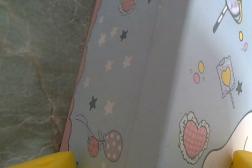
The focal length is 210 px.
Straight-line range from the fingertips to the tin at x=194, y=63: 51 mm.
